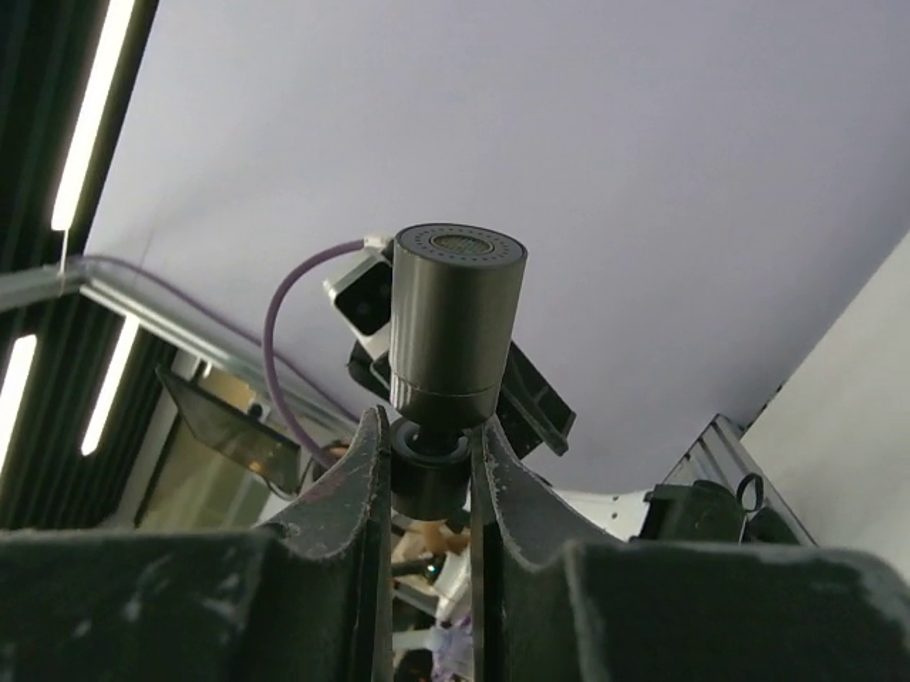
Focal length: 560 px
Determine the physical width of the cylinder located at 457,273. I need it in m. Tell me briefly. The cylinder located at 457,273 measures 0.026m across.
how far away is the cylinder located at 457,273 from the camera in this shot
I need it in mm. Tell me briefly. The distance between the lens and the cylinder located at 457,273 is 106mm.
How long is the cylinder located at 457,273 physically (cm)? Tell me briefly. Lengthwise, the cylinder located at 457,273 comes in at around 4.4cm.
